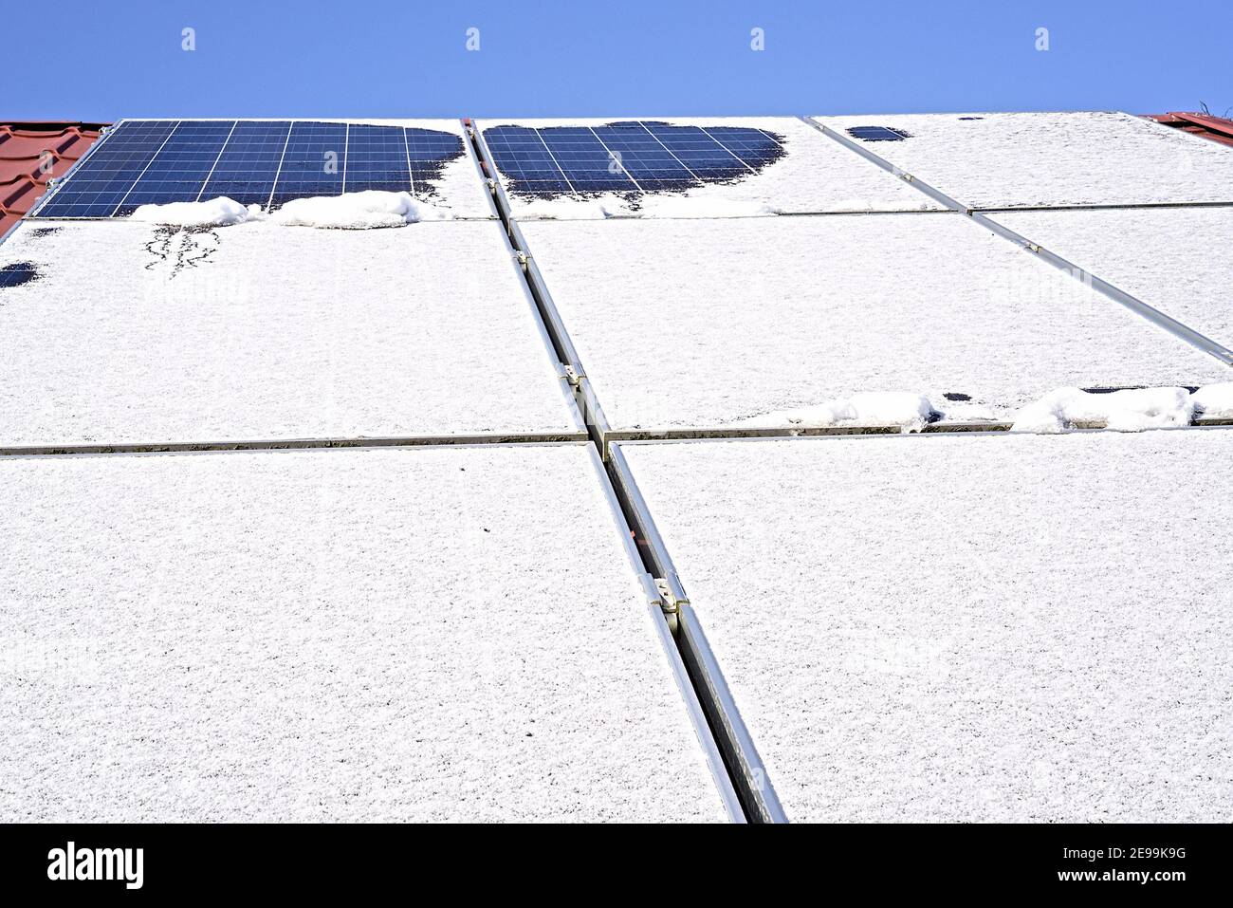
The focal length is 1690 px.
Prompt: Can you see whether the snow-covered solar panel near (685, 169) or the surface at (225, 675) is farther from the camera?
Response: The snow-covered solar panel near (685, 169).

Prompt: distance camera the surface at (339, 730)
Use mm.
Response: Roughly 2211 millimetres.

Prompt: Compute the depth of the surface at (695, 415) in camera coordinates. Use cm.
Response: Roughly 273.9 centimetres.

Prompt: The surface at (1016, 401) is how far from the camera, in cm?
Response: Roughly 280.4 centimetres.

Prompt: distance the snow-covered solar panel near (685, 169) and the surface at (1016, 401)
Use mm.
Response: Roughly 1340 millimetres.

